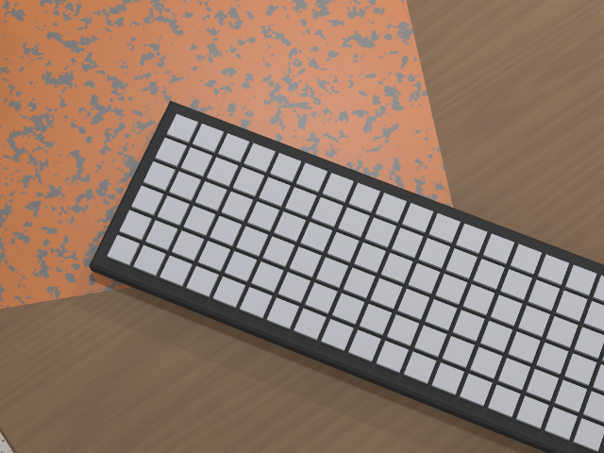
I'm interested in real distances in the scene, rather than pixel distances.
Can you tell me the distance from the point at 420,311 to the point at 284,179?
0.129m

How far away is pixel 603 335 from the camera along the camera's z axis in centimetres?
95.5

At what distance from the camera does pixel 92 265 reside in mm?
978

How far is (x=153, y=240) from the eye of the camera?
3.213 feet

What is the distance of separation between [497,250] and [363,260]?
0.088 m

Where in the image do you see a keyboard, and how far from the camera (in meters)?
(366, 279), 0.969 meters

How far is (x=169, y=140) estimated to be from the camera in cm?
100.5

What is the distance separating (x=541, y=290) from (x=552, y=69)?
17.0 cm

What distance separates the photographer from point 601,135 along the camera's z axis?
1.023 meters

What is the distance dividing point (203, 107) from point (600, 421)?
1.125 feet

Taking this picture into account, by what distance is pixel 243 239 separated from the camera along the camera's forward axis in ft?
3.213

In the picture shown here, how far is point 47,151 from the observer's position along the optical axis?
1021mm

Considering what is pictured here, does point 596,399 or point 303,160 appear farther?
point 303,160

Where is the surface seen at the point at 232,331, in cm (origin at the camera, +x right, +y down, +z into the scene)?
(-4.6, 6.9, 97.5)

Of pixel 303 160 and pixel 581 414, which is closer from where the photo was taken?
pixel 581 414

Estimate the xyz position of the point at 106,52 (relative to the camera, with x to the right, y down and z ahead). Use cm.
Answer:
(-13.8, -12.3, 104.7)

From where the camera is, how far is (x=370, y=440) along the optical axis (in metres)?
0.949
